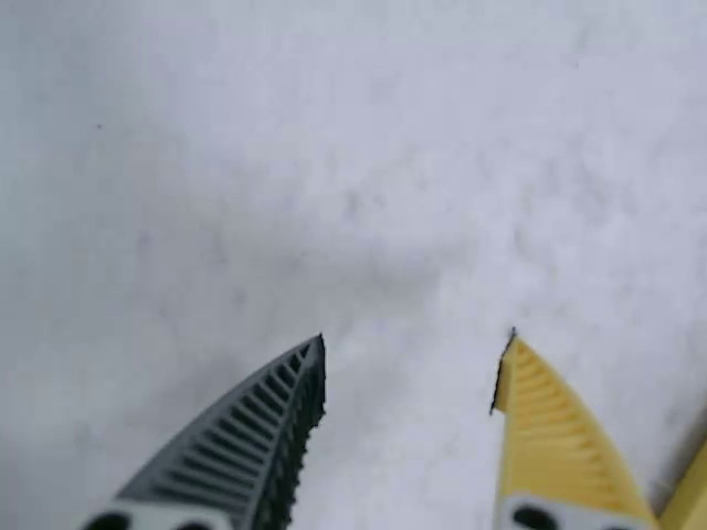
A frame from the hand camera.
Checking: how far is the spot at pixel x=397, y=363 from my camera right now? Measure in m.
0.15m from the camera.

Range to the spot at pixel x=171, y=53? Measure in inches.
Estimated at 6in.

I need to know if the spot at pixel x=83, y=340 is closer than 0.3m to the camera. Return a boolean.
true

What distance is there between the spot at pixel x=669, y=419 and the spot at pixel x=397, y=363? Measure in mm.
About 82mm, straight-line.

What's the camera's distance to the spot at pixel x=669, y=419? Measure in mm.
Maybe 147mm.

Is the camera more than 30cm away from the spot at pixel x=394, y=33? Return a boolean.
false

